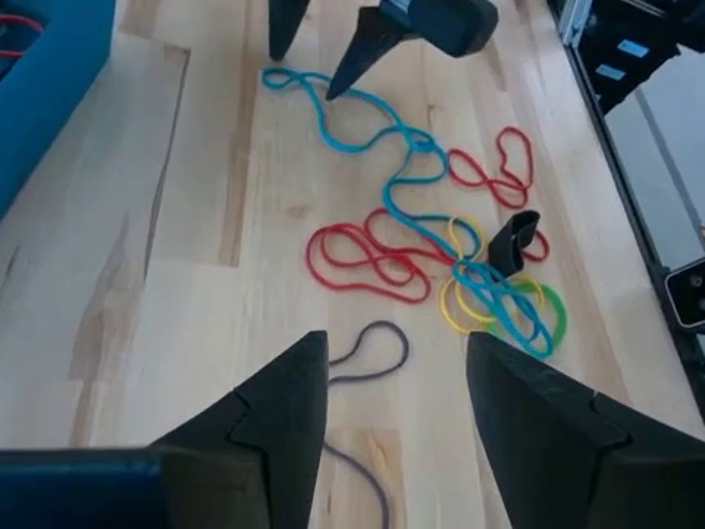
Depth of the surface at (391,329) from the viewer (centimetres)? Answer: The depth is 26.6 cm.
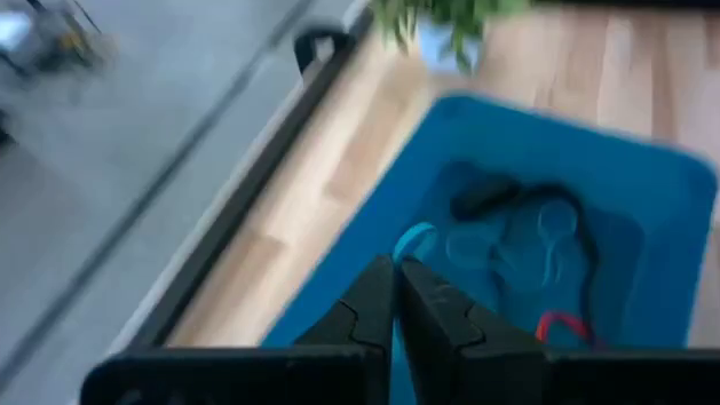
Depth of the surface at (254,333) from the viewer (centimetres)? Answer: The depth is 28.1 cm.
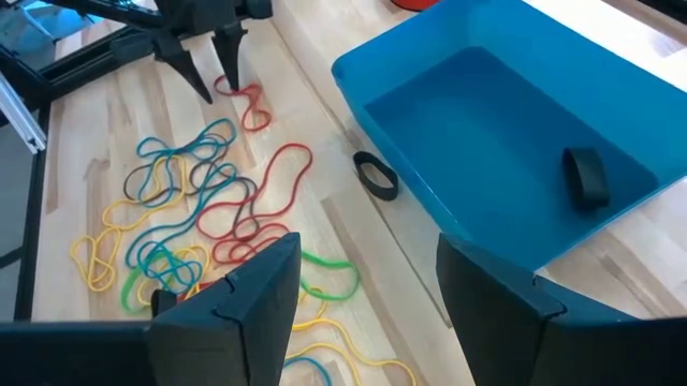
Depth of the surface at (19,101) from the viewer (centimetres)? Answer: The depth is 49.9 cm.
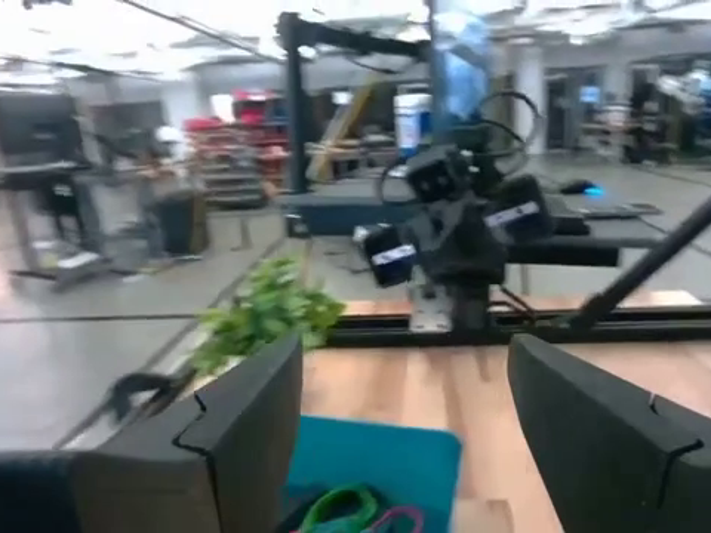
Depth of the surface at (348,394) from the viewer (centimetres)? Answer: The depth is 55.8 cm.
